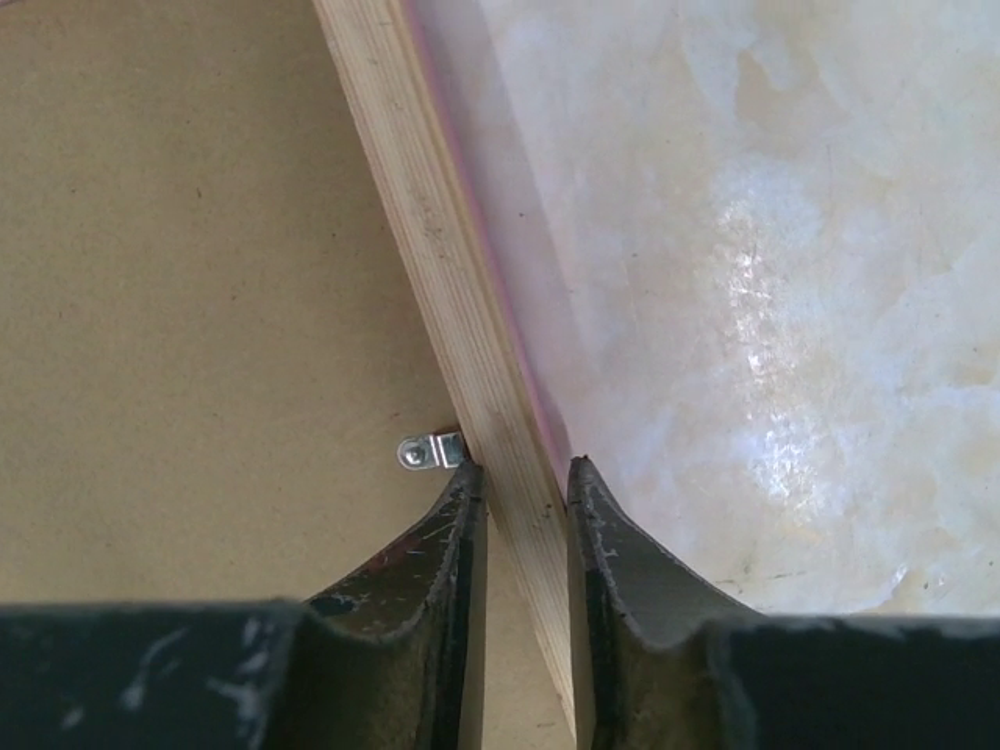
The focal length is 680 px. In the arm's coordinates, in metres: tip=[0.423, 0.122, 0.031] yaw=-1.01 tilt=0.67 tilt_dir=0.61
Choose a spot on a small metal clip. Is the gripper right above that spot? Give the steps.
Small metal clip: at (427, 452)
Going straight down, the gripper lands at: (532, 472)
Error right in the picture ≈ -0.025 m
Error up in the picture ≈ 0.002 m
Picture right, in the arm's axes = (cos(yaw), sin(yaw)) = (cos(-1.01), sin(-1.01)) = (0.532, -0.847)
Picture up, in the arm's axes = (-sin(yaw), cos(yaw)) = (0.847, 0.532)
Move = error right * picture right + error up * picture up = -0.025 * (0.532, -0.847) + 0.002 * (0.847, 0.532) = (-0.012, 0.022) m
New position = tip + move = (0.423, 0.122) + (-0.012, 0.022) = (0.411, 0.144) m
Length of the move = sqrt((-0.012)^2 + 0.022^2) = 0.025 m
Lined up (within 0.02 m)? 0.025 >= 0.02, so no
